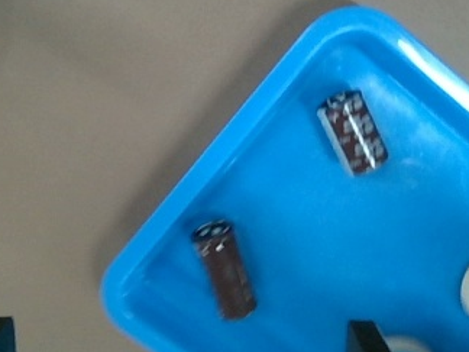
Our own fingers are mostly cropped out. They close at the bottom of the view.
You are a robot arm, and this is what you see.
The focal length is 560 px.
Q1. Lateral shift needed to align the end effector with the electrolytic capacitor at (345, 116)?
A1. right 3.4in

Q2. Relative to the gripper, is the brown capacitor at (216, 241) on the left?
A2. no

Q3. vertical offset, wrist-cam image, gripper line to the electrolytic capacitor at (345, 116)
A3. up 2.4in

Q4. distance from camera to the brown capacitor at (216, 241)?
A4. about 14.1in

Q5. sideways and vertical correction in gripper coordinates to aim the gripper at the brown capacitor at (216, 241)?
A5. right 0.4in / down 0.8in

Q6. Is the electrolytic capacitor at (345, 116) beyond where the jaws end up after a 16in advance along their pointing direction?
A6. no

